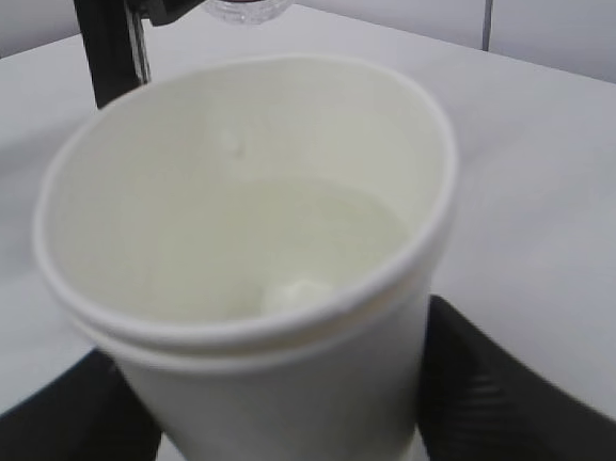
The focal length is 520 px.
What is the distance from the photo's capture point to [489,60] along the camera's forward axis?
0.424 metres

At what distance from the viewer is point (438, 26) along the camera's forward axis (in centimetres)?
48.4

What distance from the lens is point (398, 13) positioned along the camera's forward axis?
51.4 cm

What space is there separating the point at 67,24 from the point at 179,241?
0.624m

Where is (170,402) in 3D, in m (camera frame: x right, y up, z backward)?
(-0.022, -0.027, -0.083)

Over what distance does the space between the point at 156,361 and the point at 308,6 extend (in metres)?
0.621

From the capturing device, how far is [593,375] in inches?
7.45

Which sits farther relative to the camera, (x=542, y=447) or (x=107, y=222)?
(x=107, y=222)

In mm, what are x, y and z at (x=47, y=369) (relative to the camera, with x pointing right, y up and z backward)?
(-111, -60, -226)

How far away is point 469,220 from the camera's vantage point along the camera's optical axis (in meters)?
0.269

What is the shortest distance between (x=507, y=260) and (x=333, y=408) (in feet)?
0.587

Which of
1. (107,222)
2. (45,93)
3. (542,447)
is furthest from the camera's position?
(45,93)

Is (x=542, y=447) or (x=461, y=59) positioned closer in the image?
(x=542, y=447)

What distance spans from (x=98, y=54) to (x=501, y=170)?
218 mm

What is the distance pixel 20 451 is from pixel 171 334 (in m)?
0.023

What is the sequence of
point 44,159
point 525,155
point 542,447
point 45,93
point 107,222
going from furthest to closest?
point 45,93 > point 44,159 > point 525,155 > point 107,222 > point 542,447

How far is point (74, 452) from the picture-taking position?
7.0 centimetres

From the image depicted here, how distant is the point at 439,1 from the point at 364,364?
46.1cm

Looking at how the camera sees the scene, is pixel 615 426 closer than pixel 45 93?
Yes

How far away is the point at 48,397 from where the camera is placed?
8.0cm

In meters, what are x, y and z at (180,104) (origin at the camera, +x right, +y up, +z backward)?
(-0.029, 0.029, -0.118)

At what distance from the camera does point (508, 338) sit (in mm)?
208

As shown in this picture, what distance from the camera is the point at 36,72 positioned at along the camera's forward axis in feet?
1.812
